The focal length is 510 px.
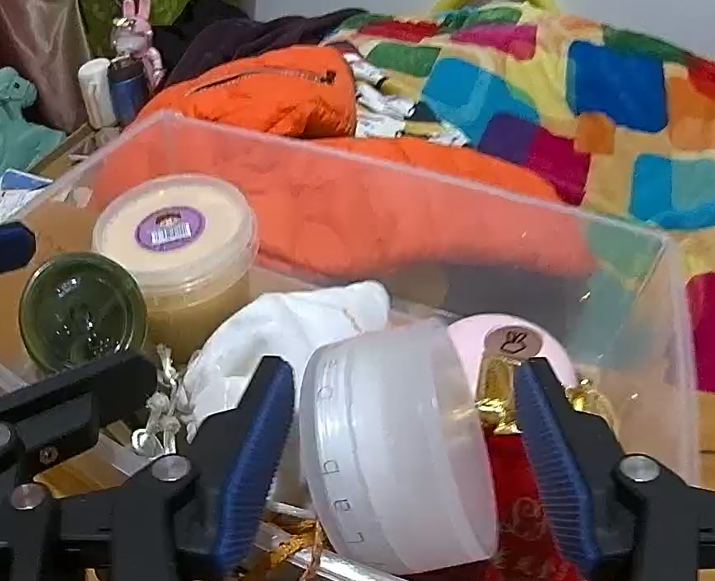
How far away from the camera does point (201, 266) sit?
17.5cm

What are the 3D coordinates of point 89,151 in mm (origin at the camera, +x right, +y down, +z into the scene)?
(-564, -273, 925)

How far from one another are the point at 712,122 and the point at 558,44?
0.27 m

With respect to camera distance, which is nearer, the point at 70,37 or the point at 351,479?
the point at 351,479

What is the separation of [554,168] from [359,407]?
552 millimetres

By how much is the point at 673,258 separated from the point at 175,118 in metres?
0.24

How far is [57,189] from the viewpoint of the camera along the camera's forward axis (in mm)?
191

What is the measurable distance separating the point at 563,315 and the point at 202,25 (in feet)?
3.59

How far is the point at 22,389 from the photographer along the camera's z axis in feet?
0.31

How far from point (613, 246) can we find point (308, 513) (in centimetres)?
15.6

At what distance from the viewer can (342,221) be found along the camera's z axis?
235 millimetres

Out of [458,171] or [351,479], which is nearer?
[351,479]

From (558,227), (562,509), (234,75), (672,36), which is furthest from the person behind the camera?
(672,36)

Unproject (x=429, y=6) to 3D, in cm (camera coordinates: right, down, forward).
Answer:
(22.0, -91.3, 145.1)

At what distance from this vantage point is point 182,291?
0.564 ft

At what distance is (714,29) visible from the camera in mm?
1088

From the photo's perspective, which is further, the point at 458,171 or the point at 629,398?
the point at 458,171

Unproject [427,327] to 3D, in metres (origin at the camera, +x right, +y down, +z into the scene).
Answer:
(0.016, 0.009, 0.118)

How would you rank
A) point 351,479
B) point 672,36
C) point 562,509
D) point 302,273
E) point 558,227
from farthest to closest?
point 672,36 → point 302,273 → point 558,227 → point 351,479 → point 562,509

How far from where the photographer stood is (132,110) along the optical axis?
3.141 feet

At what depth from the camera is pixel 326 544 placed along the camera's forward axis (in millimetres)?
101

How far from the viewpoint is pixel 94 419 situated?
105mm

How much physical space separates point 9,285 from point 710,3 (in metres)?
1.67
